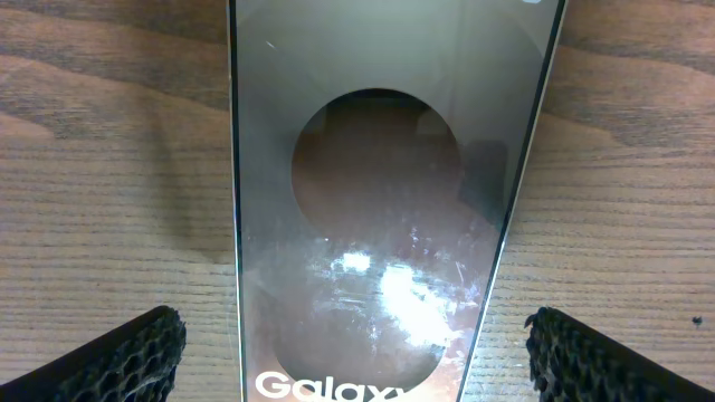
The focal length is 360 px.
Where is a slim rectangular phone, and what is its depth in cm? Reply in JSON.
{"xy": [388, 88], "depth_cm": 8.7}
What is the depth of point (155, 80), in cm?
9.6
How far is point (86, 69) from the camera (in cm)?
9.5
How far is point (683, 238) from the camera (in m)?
0.114
